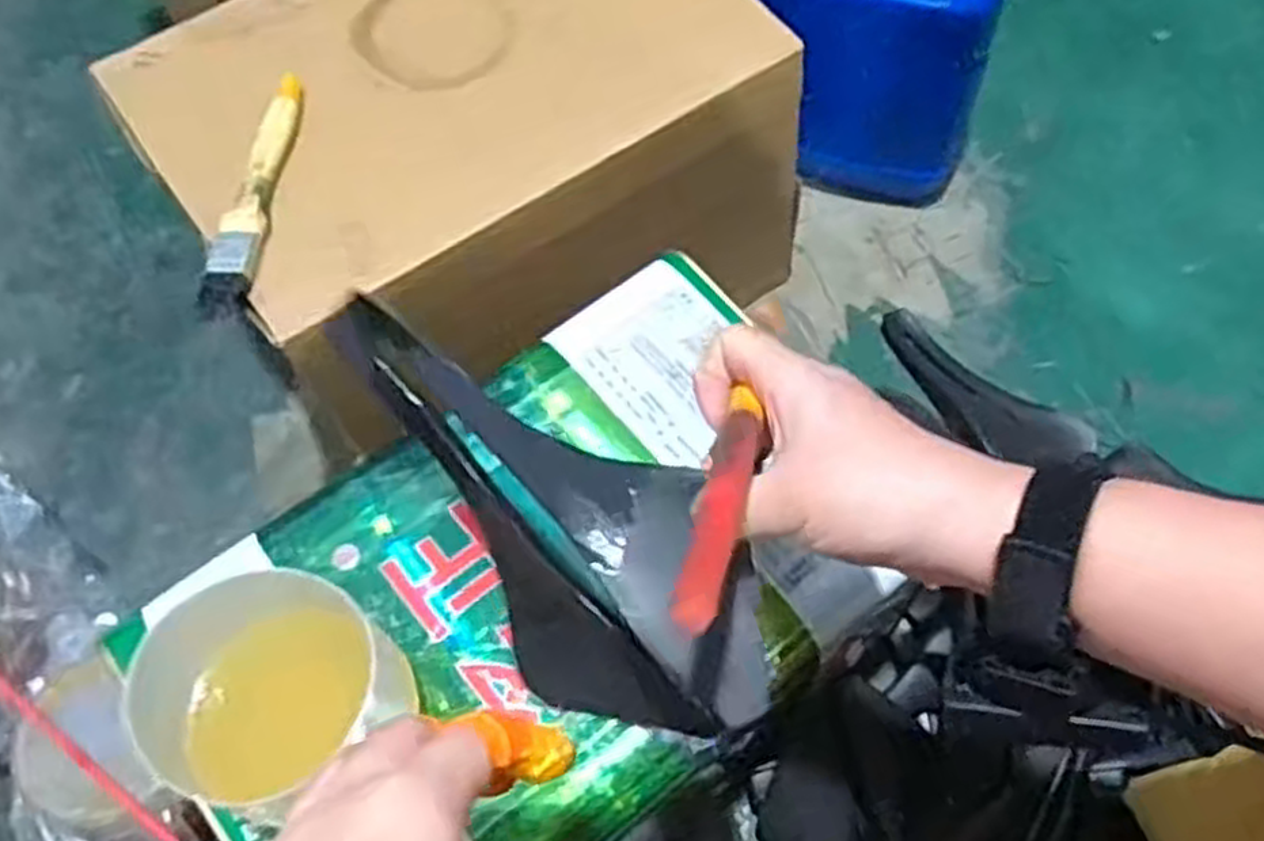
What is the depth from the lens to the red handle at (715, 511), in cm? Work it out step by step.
Edges: (755, 392), (687, 631)
Real span parallel to the image plane ≈ 7.7 cm
Apparent span = √((755 - 687)² + (631 - 392)²) = 248 px
Focal length ≈ 1000 px
Depth = focal length · real span / apparent span = 1000 · 7.7 / 248 = 31.0 cm
